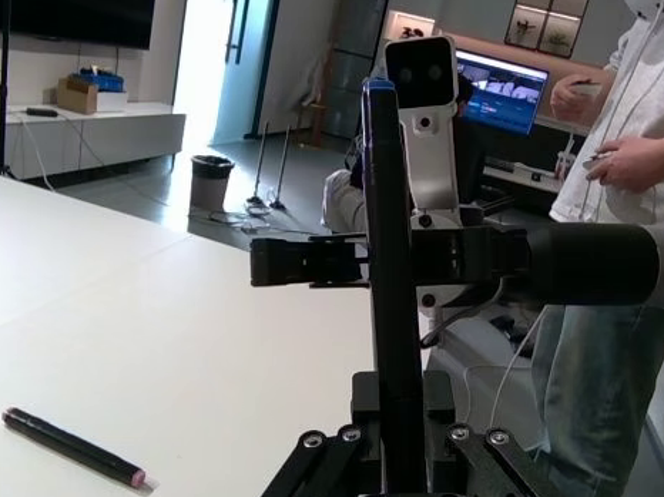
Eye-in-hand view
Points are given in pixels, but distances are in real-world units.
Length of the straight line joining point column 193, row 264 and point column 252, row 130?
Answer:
15.5 ft.
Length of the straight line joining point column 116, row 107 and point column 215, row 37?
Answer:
4.0 ft.
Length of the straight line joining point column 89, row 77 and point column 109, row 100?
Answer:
0.7 ft.
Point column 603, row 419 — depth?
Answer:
3.0 ft.
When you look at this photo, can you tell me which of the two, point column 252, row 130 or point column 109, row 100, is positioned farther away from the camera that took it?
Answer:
Point column 252, row 130.
